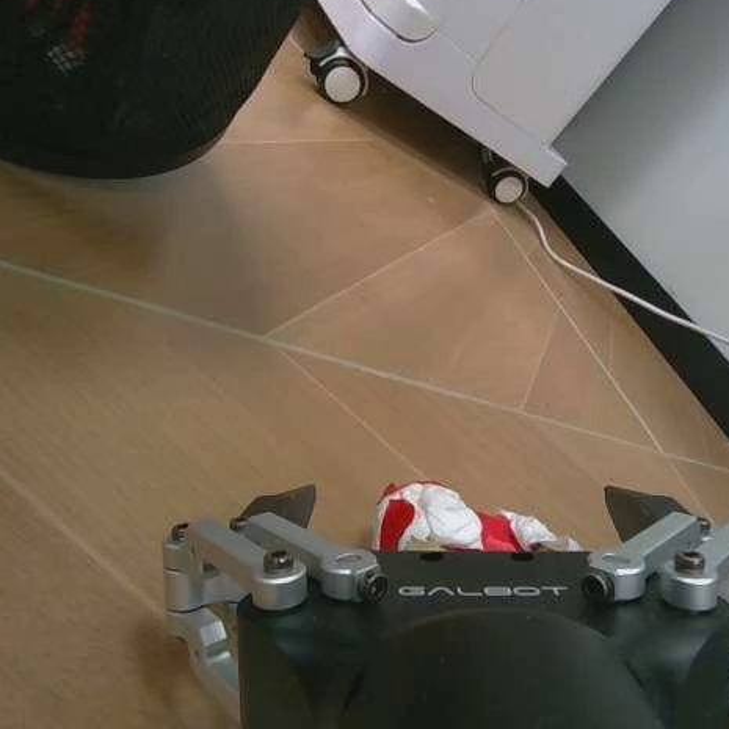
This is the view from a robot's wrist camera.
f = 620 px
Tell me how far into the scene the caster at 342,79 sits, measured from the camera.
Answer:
0.664 meters
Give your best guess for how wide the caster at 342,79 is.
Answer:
0.053 meters
